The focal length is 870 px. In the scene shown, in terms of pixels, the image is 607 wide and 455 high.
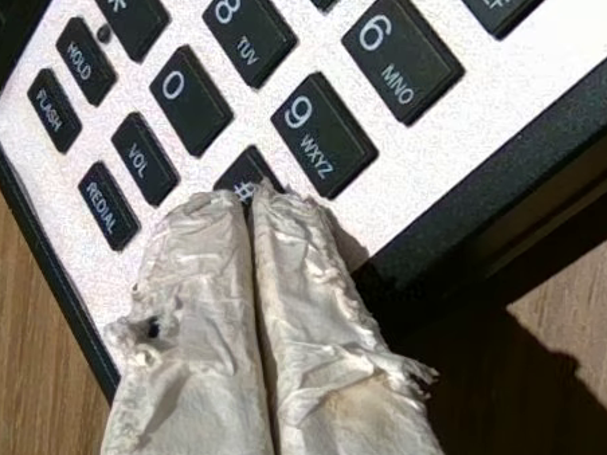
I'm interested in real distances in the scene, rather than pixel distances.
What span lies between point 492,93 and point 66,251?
8.4 centimetres

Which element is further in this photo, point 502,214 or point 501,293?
point 501,293

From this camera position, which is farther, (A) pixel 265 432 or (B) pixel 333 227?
(B) pixel 333 227

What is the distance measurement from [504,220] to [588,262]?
0.035 metres

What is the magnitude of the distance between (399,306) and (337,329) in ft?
0.091

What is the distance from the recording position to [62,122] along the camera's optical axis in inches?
6.28

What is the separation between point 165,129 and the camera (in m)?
0.144

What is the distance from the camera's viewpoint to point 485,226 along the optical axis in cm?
11.6

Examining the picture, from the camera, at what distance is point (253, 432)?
0.280 feet

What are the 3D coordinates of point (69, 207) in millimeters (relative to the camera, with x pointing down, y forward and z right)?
(-4, 157, -44)

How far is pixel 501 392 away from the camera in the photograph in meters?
0.151

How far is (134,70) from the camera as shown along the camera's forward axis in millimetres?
148

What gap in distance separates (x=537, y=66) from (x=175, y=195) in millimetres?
61

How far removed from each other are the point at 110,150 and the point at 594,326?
8.5 cm

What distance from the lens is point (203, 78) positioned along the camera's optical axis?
5.46 inches

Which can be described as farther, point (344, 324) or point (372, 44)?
point (372, 44)

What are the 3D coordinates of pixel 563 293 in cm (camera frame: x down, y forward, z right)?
(1.1, 14.6, 4.1)

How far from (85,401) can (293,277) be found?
0.354 ft

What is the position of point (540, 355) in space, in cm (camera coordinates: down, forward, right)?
(2.1, 14.8, 3.8)

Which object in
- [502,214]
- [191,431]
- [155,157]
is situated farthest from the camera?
[155,157]

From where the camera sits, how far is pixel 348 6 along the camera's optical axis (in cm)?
12.4

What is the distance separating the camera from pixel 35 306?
20.5 cm

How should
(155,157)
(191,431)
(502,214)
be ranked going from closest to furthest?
(191,431)
(502,214)
(155,157)
